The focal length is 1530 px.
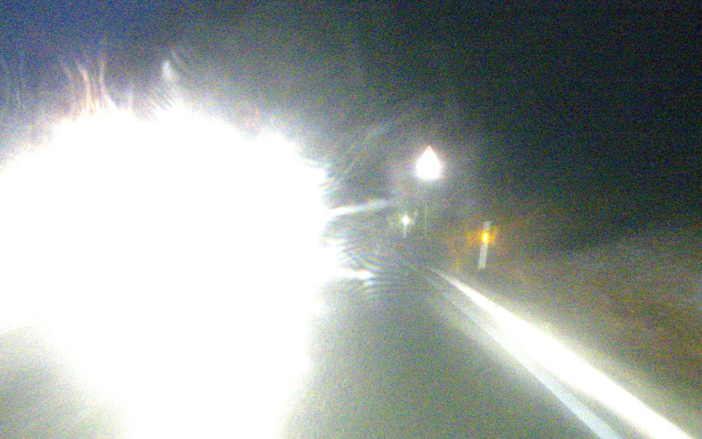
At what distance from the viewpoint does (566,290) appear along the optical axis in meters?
23.0

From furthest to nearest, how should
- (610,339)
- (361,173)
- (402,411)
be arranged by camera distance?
(361,173), (610,339), (402,411)

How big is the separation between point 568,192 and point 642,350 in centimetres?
3824

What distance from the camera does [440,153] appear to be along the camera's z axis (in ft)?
174

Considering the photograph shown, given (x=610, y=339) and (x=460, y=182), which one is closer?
(x=610, y=339)

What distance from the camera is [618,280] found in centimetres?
2213

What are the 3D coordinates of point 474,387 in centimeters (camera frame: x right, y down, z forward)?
(106, 142, 1304)

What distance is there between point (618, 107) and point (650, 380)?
126ft

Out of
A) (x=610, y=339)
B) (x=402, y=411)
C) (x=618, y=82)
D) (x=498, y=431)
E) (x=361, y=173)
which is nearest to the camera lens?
(x=498, y=431)

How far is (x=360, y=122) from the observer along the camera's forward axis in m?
53.2

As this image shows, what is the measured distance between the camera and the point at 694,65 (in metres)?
29.2

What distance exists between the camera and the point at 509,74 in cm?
5257

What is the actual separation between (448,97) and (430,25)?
257cm

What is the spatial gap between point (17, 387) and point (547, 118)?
4143 cm

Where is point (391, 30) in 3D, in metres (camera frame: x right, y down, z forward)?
(1.38, -6.46, 52.74)

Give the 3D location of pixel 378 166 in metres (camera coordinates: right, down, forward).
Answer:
(0.94, -1.82, 53.14)

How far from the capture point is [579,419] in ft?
36.2

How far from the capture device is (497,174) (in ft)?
209

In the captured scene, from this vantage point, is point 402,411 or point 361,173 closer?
point 402,411

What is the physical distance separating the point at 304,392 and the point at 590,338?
494 centimetres

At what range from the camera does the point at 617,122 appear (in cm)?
5106

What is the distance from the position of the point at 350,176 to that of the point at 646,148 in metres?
11.9
